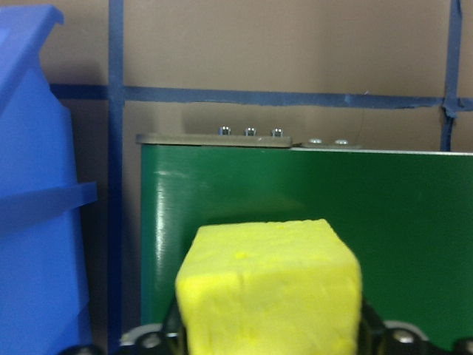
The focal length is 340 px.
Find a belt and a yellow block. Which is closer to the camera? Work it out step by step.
Belt: pixel (399, 208), depth ≈ 18.6 cm
Yellow block: pixel (270, 288), depth ≈ 12.2 cm
Comparison: 12.2 < 18.6
Closer: yellow block
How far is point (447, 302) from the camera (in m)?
0.192
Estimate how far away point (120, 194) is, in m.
0.243
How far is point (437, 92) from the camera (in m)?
0.248
